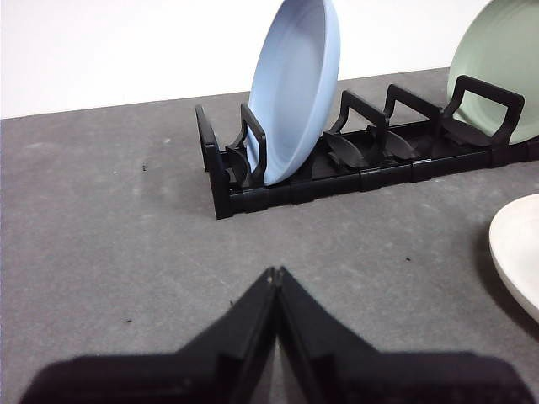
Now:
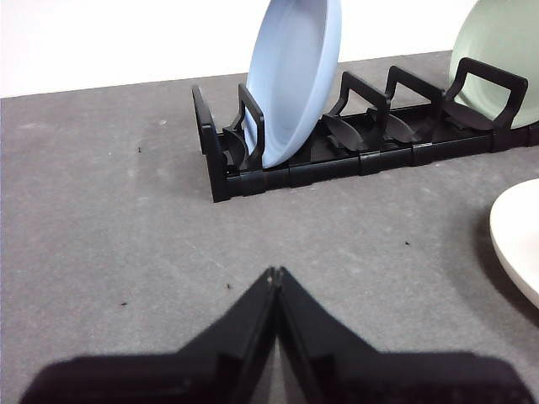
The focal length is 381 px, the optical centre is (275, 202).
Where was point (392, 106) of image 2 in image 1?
[392, 123]
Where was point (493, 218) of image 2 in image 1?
[493, 233]
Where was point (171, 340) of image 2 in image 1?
hidden
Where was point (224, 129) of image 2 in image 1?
[227, 147]
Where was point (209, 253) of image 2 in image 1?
[212, 270]
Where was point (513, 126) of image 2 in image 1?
[511, 142]
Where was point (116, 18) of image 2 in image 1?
[122, 41]
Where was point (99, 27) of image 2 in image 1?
[105, 49]
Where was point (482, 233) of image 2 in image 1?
[482, 248]
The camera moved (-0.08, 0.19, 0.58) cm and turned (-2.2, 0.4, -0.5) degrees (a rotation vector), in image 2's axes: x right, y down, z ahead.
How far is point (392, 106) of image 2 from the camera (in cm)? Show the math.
Same point in image 1: (392, 123)
Lens distortion: small
Without the rotation = (392, 123) rotated by (2.2, -0.4, 0.5) degrees = (391, 109)
Disparity in y = 109 - 106 = 3 px, too small to triangulate
Estimated depth ≈ 56.0 cm
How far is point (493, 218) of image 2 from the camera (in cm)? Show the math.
Same point in image 1: (493, 233)
Lens distortion: small
Without the rotation = (493, 233) rotated by (2.2, -0.4, 0.5) degrees = (489, 220)
Disparity in x = 489 - 493 = -4 px, too small to triangulate
Estimated depth ≈ 29.2 cm
